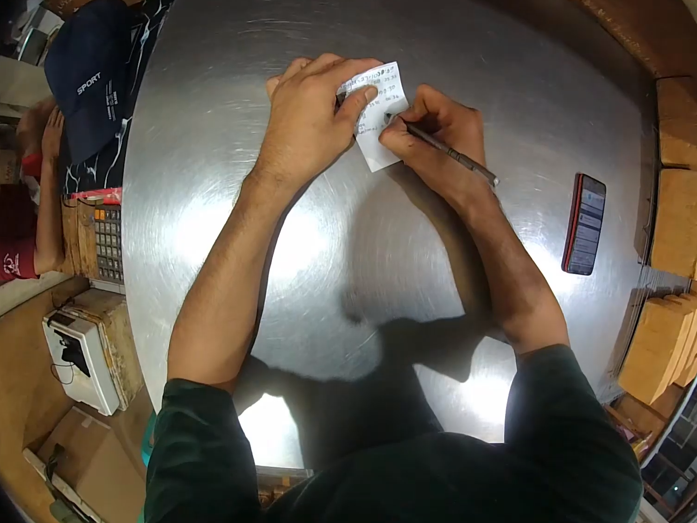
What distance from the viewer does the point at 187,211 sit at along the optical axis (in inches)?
11.07

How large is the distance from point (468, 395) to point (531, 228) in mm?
269

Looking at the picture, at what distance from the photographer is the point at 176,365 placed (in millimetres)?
243

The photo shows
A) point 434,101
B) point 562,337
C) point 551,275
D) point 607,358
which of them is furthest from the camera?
point 607,358

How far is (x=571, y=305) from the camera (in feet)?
1.236

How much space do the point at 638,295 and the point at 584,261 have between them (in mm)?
288

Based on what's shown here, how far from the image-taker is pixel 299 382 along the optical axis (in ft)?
1.130

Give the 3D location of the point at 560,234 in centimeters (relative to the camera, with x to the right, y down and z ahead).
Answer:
(31.6, -4.1, 34.1)

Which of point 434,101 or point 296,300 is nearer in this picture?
point 434,101

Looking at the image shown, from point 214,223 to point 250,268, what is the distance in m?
0.080

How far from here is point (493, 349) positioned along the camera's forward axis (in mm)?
368

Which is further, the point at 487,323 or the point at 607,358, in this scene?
the point at 607,358

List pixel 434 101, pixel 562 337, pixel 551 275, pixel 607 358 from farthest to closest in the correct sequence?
pixel 607 358 > pixel 551 275 > pixel 562 337 > pixel 434 101

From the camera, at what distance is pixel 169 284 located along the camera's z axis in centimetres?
29.4

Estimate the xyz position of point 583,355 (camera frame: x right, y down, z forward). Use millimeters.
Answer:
(468, 194, 409)

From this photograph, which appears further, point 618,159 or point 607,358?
point 607,358

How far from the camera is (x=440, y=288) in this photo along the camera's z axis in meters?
0.338

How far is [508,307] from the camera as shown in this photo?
0.301 m

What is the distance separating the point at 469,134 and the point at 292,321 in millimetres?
272

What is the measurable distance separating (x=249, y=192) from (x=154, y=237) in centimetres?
15.0

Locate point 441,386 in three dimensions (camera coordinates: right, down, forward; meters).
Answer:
(0.131, 0.182, 0.370)

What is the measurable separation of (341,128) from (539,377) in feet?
1.139

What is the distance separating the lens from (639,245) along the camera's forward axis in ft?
1.186
